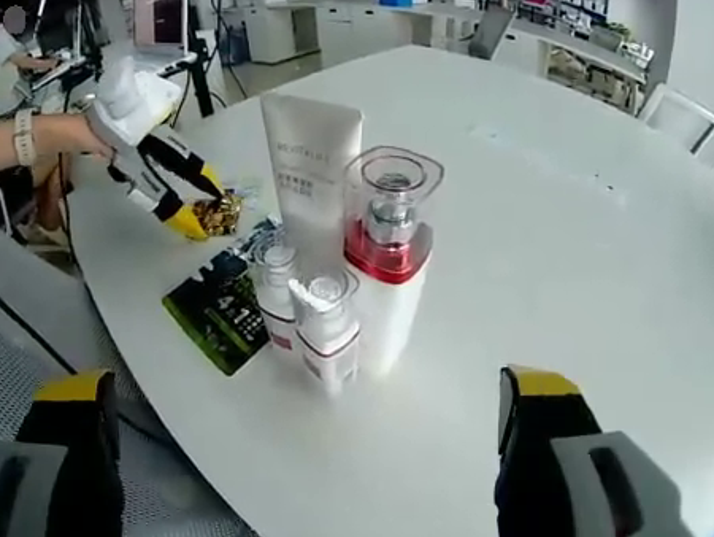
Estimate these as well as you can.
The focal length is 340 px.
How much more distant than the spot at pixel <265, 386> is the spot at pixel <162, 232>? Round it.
11 cm.

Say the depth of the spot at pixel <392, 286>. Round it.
16 cm.

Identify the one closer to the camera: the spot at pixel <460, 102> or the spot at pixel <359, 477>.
The spot at pixel <359, 477>.

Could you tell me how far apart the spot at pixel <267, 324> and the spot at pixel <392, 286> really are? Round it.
9 cm.

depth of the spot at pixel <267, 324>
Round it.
20 cm.

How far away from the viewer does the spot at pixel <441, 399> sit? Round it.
23 cm.

